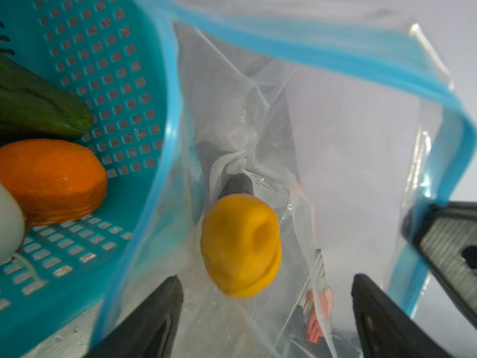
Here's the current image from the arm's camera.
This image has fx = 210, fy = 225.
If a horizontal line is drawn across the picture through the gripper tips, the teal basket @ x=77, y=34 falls above it.
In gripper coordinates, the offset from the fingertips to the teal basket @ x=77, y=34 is 135 millimeters left, 102 millimeters up and 118 millimeters forward.
